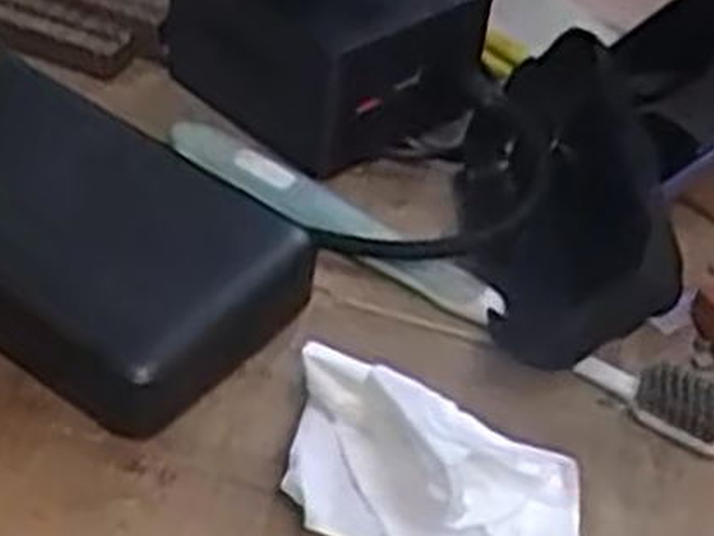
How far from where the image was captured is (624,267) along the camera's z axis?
0.335m

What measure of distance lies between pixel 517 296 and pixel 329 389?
6.2 centimetres

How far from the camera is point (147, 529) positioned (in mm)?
304

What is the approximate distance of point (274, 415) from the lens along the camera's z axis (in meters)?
0.334

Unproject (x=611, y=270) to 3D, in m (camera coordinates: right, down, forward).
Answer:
(0.064, 0.001, 0.337)

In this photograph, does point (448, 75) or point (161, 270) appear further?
point (448, 75)

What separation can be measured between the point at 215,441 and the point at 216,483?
0.47 inches

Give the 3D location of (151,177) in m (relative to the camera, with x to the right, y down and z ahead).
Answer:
(-0.055, -0.024, 0.357)

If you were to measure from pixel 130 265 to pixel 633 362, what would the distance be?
0.132 metres

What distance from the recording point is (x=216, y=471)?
0.320 metres

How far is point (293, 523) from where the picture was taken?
30.9cm

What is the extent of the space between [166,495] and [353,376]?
0.172ft

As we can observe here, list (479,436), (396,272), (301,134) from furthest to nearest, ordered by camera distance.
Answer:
(301,134) → (396,272) → (479,436)

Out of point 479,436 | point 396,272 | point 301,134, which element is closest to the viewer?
point 479,436

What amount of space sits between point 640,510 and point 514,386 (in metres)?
0.046

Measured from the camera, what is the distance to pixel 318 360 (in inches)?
12.66

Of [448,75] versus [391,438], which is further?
[448,75]

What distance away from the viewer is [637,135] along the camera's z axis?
37.2cm

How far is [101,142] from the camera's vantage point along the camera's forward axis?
0.362 m

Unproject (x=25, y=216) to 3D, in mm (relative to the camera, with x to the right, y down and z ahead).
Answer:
(-83, -13, 333)

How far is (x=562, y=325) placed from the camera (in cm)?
34.6

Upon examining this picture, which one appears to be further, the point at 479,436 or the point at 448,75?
the point at 448,75
